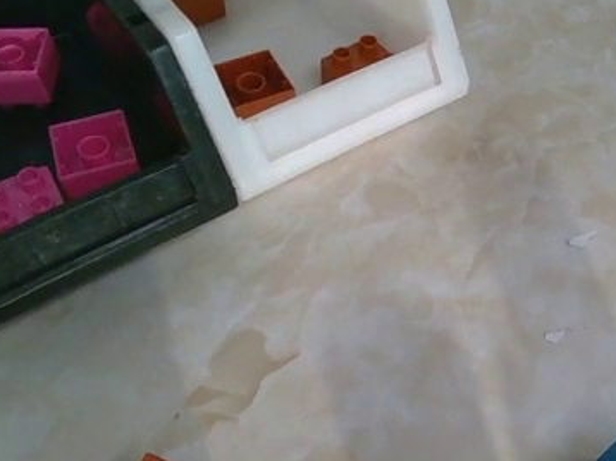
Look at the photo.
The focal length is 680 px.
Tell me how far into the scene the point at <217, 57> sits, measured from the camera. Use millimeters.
370 mm or so.
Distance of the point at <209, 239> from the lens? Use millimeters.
304 mm.
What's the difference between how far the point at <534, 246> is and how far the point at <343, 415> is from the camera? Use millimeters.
Looks like 41 mm.
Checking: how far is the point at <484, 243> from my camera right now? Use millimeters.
It's roughly 296 mm from the lens.
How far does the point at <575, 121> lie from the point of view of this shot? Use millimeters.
Roughly 338 mm.
